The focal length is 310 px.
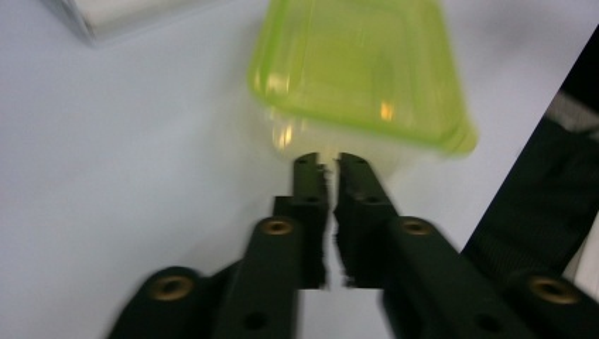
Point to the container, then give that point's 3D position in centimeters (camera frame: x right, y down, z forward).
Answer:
(360, 64), at (4.5, -7.8, 22.7)

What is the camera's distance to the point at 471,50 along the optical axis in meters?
0.266

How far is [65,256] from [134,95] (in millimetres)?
95

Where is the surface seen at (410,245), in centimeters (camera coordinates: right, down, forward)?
(2.4, 1.6, 6.6)

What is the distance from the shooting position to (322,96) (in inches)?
8.00

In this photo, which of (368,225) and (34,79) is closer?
(368,225)

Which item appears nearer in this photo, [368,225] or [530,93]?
[368,225]

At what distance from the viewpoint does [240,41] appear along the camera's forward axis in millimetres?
219

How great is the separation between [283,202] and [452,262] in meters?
0.044

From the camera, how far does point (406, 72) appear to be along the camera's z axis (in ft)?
0.752

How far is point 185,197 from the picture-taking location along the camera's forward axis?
6.02 inches

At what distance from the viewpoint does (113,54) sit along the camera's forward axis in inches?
7.57

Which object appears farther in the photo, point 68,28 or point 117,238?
point 68,28

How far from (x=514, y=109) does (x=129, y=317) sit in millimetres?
276

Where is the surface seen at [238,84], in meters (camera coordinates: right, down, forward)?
(-0.040, -0.055, 0.198)

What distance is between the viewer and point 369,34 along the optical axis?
9.73 inches

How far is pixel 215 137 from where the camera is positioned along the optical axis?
0.174 metres

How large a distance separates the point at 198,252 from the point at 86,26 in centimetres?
16.4
